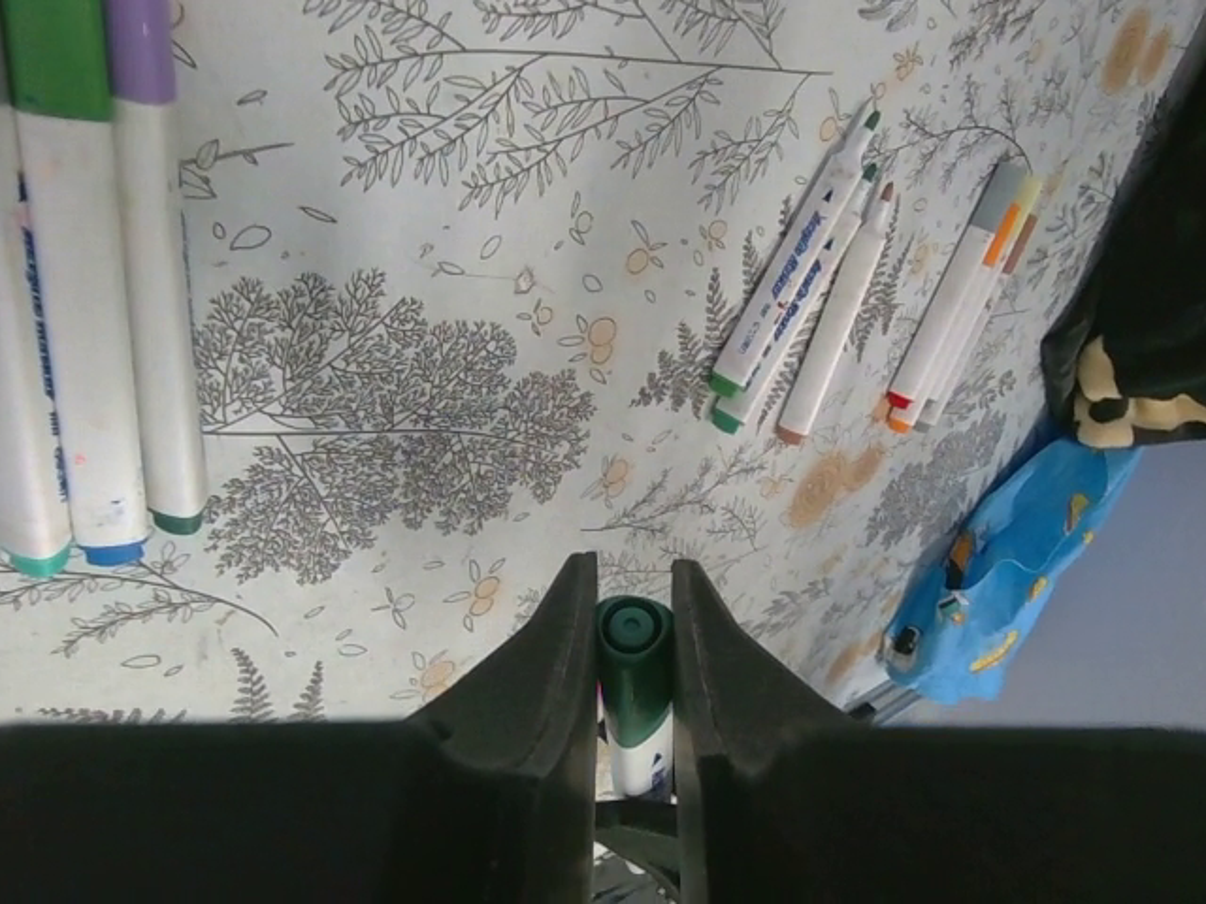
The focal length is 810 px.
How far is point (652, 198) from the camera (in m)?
0.240
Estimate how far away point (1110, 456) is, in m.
0.583
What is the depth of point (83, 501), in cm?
16.2
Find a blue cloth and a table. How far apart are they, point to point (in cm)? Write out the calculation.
Blue cloth: at (999, 565), depth ≈ 59.0 cm
Table: at (415, 245), depth ≈ 19.6 cm
Difference in the image plane ≈ 33.6 cm
Depth difference = 59.0 − 19.6 = 39.4 cm
Distance = √(difference in the image plane² + depth difference²) = √(33.6² + 39.4²) = 51.8 cm
